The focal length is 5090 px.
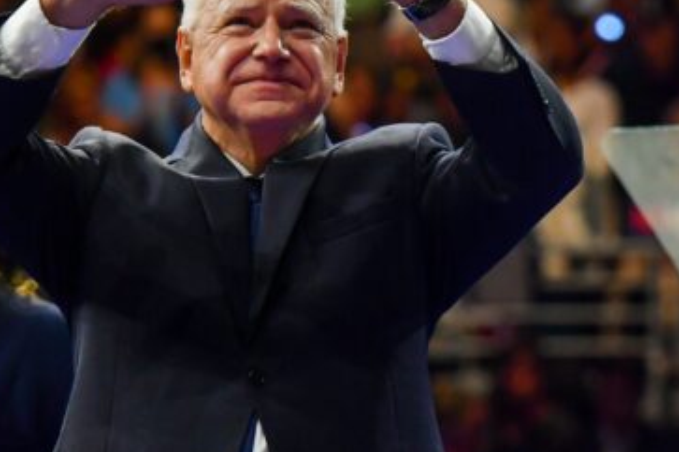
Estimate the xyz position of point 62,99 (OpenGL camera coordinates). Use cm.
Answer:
(-109, 50, -2007)

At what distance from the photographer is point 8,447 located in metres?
8.63

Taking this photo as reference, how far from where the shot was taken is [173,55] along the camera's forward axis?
21.0 meters

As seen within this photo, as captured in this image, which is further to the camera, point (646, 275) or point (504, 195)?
point (646, 275)

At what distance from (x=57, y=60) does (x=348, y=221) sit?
0.50 m

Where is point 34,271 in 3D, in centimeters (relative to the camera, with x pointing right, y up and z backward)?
(-41, -6, -689)

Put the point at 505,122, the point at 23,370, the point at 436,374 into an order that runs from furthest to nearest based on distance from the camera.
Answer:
the point at 436,374 > the point at 23,370 > the point at 505,122

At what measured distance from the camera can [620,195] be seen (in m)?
20.4

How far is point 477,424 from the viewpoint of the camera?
1786 centimetres

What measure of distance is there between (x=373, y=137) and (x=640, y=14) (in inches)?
581

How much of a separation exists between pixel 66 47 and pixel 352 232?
0.50 m

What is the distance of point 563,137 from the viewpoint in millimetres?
6616

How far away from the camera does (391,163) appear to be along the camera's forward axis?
695 cm

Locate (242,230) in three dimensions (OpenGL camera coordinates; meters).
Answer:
(-0.13, -0.01, -6.83)

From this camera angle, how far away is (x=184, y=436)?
21.6 ft

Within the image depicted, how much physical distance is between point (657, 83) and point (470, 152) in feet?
47.1

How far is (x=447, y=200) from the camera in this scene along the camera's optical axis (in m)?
6.80

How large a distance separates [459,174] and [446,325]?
12740 mm

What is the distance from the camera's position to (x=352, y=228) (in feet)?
22.4

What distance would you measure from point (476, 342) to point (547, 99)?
12.9 m

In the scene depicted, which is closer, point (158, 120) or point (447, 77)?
point (447, 77)

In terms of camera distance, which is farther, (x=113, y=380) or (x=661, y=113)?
(x=661, y=113)

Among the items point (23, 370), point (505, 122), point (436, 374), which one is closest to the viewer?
point (505, 122)
